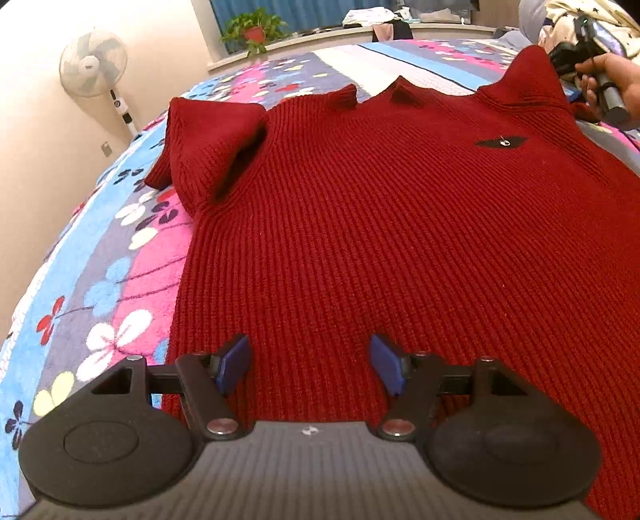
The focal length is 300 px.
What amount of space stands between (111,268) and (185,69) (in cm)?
178.5

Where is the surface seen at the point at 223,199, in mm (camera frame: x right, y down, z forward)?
(-81, -62, 260)

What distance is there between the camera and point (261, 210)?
0.242m

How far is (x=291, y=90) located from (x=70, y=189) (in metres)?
1.371

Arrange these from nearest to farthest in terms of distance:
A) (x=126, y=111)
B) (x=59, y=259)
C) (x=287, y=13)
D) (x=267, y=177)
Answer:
(x=267, y=177)
(x=59, y=259)
(x=126, y=111)
(x=287, y=13)

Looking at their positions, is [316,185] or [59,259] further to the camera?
[59,259]

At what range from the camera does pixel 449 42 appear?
939 mm

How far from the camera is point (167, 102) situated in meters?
1.531

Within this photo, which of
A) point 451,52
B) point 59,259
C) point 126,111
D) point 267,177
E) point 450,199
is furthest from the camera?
point 126,111

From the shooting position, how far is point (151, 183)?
0.355 m

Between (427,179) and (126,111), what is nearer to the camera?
(427,179)

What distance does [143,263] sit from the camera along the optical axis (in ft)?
0.846

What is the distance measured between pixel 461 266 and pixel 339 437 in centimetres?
14.1

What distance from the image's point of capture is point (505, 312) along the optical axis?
130mm

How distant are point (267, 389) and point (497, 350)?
11.3 cm

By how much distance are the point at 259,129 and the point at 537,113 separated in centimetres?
35.1

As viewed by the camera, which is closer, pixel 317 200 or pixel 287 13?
pixel 317 200

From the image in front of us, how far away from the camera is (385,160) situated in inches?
10.15

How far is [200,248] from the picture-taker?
0.695 feet

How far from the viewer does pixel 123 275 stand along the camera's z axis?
25.3 cm

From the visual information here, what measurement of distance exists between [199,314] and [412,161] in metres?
0.218

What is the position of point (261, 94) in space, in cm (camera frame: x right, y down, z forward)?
(-12.4, -42.0, 62.9)

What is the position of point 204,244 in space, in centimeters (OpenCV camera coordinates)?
(-8.2, -1.7, 21.6)
